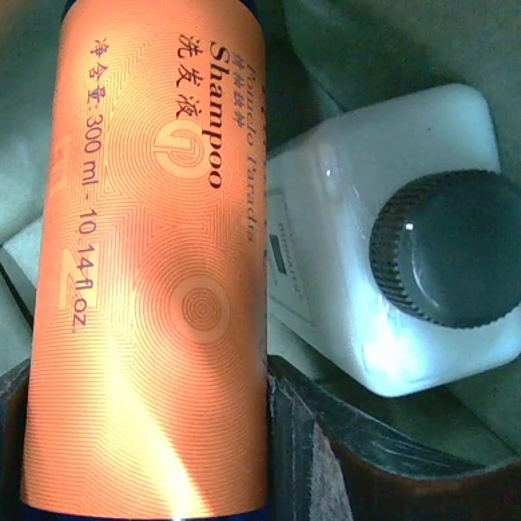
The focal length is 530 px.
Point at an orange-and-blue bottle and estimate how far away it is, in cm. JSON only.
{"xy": [144, 246], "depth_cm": 10.3}
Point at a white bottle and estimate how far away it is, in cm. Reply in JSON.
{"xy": [343, 234], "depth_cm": 13.6}
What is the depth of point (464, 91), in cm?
12.7
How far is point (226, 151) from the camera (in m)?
0.114
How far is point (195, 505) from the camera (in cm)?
9.6
